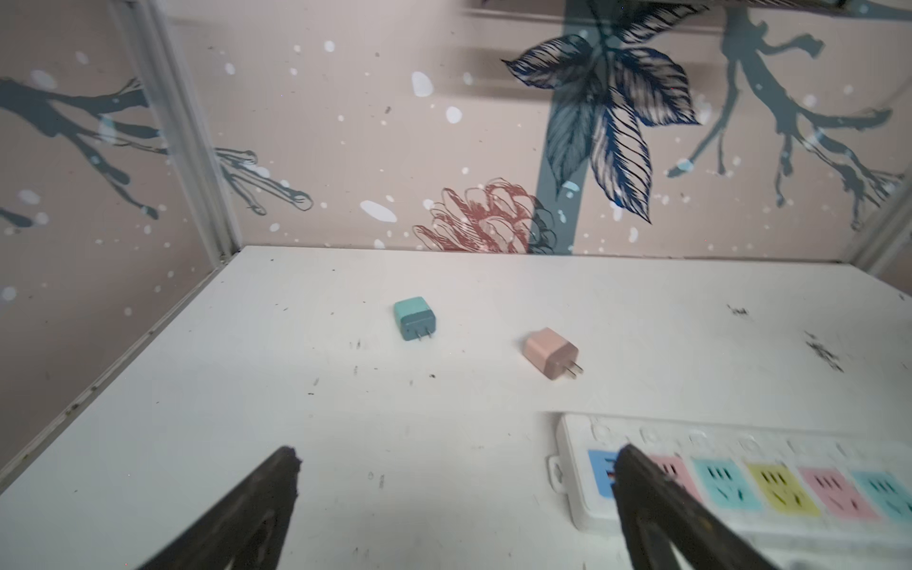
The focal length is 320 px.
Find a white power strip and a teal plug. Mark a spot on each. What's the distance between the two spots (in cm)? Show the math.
White power strip: at (796, 489), depth ≈ 24.4 cm
Teal plug: at (416, 319), depth ≈ 38.2 cm
Offset across the image ≈ 32.4 cm
Depth offset = 38.2 - 24.4 = 13.8 cm
Total distance = √(offset across the image² + depth offset²) = √(32.4² + 13.8²) = 35.2 cm
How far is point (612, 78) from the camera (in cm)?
48.6
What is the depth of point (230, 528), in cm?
6.7
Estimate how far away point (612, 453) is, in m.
0.259
